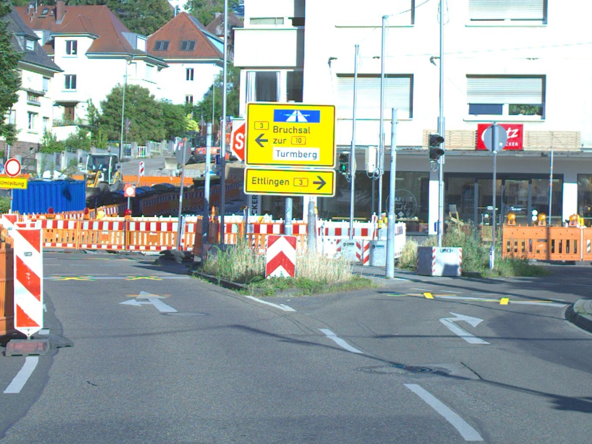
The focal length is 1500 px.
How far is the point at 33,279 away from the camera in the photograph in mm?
15608

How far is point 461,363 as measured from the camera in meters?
14.9

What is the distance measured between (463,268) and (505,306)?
8.07 metres

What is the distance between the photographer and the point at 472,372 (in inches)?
558

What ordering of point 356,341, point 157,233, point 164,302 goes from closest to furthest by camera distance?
point 356,341 < point 164,302 < point 157,233

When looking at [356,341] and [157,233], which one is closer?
[356,341]

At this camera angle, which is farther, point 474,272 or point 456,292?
point 474,272

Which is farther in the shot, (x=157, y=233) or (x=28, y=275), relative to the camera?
(x=157, y=233)

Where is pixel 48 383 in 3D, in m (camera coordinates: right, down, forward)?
(-2.10, 1.36, 12.79)

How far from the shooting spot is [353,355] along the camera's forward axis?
1555 cm

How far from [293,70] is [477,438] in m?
40.5

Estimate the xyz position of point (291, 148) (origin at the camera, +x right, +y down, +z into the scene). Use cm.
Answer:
(-9, -137, 2824)

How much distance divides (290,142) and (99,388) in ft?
52.4

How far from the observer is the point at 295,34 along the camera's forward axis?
49727 mm

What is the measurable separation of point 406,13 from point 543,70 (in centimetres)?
481

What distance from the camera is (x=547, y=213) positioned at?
4752cm

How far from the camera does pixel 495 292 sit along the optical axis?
2684cm

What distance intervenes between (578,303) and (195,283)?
293 inches

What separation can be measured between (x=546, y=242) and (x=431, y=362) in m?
26.8

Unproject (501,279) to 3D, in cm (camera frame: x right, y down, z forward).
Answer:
(426, 118, 3119)

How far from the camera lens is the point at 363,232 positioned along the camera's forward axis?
4435 cm

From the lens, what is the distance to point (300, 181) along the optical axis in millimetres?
28228

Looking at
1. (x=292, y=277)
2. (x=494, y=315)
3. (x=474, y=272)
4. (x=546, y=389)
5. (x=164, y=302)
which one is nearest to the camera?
(x=546, y=389)
